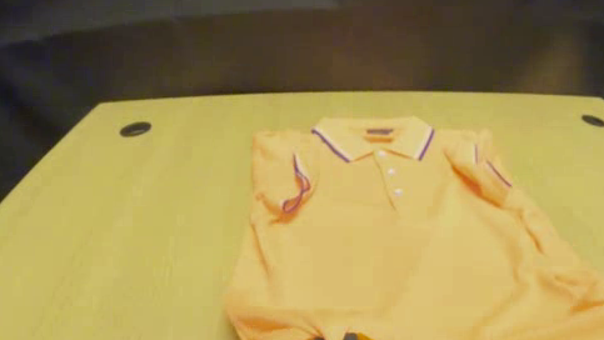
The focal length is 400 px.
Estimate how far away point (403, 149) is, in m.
0.586
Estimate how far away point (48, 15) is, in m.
0.690
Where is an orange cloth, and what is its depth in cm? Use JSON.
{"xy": [402, 251], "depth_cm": 39.7}
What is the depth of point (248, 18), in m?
0.737
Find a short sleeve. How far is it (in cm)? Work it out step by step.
Position in the image: (279, 166)
Endpoints: (251, 174), (313, 174)
Size in pixels = 313 - 251 = 62 px
Real size ≈ 8.1 cm
Distance from the camera = focal length × real size / size in pixels = 400 × 8.1 / 62 = 52.3 cm
